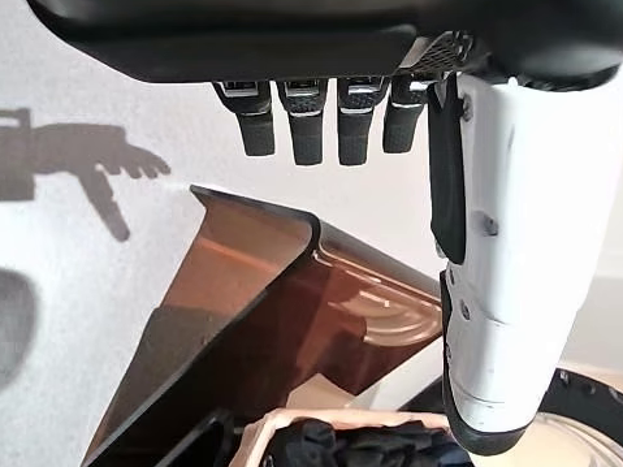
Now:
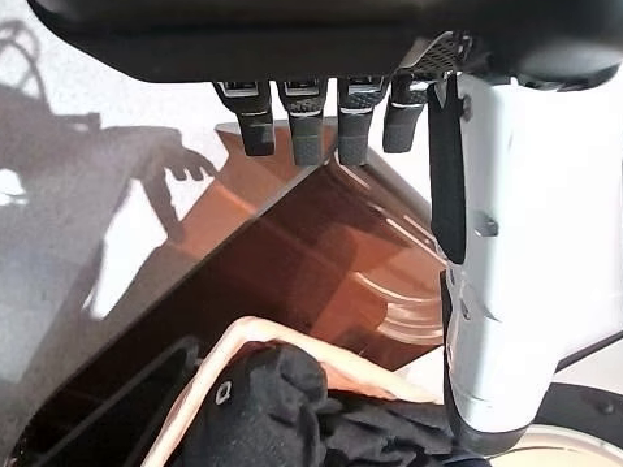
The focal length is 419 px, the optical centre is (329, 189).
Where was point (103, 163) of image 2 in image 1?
[97, 243]
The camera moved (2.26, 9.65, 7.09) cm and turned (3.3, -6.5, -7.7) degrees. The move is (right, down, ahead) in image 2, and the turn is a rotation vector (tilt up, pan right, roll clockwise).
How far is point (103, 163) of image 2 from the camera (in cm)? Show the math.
In image 1: (97, 243)
Lens distortion: small
With the camera's turn undone = (97, 243) rotated by (-3.3, 6.5, 7.7) degrees = (148, 237)
Shift in y = 237 - 163 = 74 px
Pixels from centre = 237 - 189 = 48 px
Depth = (focal length * move down - pixels from centre * move ahead) / shift = (419 * 9.65 - 48 * 7.09) / 74 = (4043.35 - 340.32) / 74 = 3703.03 / 74 = 50.0 cm
